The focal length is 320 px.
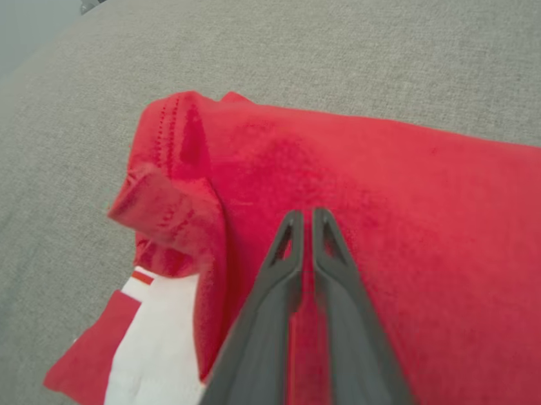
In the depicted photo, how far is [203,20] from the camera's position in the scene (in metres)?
0.31

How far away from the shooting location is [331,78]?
204 millimetres

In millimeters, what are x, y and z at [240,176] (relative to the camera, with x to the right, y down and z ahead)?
(-11, -10, 124)

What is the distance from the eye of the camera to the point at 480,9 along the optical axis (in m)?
0.20

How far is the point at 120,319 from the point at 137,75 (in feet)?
0.71

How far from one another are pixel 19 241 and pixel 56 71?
0.734 feet

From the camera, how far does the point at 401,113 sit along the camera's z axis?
0.559 feet

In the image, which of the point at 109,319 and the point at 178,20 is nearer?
the point at 109,319

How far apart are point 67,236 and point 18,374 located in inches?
3.13

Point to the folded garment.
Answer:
(431, 219)

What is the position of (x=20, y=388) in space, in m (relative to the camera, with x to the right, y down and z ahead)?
(-0.135, 0.101, 0.179)

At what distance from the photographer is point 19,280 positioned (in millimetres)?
212

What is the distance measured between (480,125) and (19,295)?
28.4cm

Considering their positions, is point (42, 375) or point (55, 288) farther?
point (55, 288)

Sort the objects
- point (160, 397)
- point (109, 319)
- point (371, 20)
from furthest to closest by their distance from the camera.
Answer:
point (371, 20) → point (109, 319) → point (160, 397)

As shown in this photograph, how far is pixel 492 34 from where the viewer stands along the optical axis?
0.18 metres

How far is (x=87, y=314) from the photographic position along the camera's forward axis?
17.9 centimetres

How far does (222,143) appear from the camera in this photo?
0.13 m
